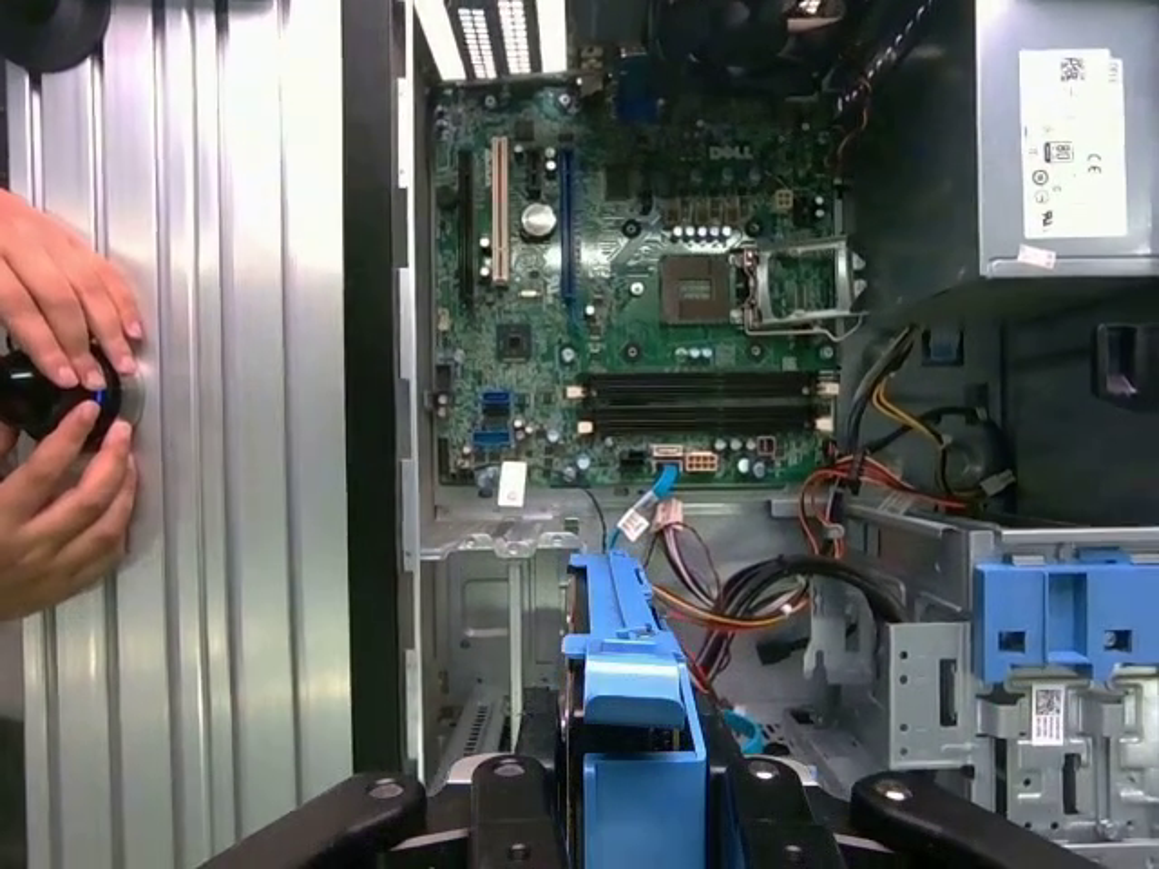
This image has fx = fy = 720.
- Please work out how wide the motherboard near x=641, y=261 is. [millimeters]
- Something like 244 mm.
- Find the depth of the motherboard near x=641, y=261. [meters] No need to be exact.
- I'd say 0.44 m.
